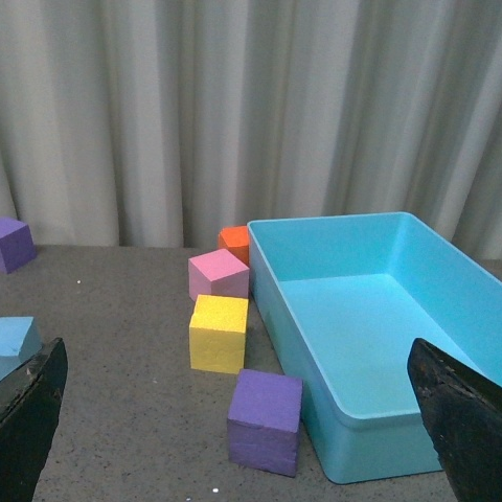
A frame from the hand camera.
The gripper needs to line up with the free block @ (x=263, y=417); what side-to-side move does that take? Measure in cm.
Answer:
Right 4.7 cm
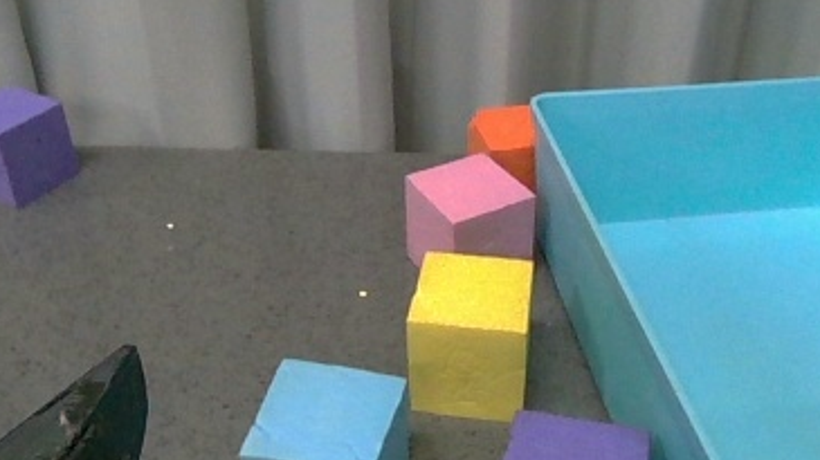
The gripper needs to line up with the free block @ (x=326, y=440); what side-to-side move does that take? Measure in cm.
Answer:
Left 4.9 cm
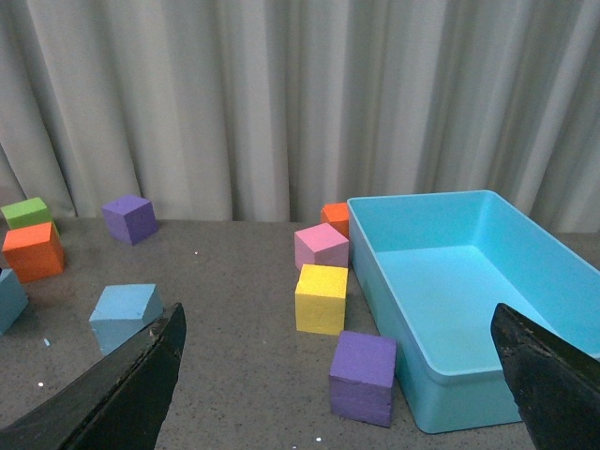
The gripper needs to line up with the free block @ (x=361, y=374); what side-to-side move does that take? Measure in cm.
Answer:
Right 4.7 cm
